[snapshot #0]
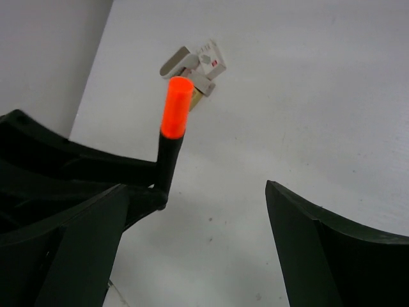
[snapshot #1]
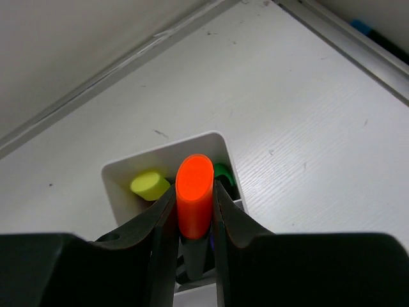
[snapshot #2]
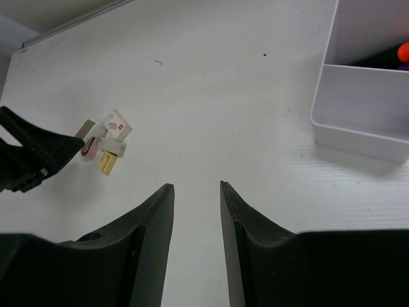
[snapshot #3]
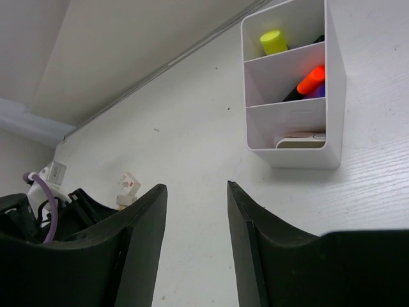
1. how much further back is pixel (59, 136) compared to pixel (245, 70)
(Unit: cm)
62.5
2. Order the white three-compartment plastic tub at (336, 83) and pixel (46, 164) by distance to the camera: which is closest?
white three-compartment plastic tub at (336, 83)
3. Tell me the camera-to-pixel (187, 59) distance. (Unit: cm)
58.3
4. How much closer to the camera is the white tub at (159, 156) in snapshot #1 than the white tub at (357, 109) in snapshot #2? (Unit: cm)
6.7
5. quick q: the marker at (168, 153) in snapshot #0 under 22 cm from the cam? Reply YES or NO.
YES
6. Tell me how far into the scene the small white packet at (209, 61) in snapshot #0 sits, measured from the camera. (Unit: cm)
37.5
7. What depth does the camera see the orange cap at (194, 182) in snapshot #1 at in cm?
11.9
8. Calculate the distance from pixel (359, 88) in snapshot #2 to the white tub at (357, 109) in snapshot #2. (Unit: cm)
3.8
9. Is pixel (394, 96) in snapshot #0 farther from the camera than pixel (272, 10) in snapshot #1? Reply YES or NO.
NO
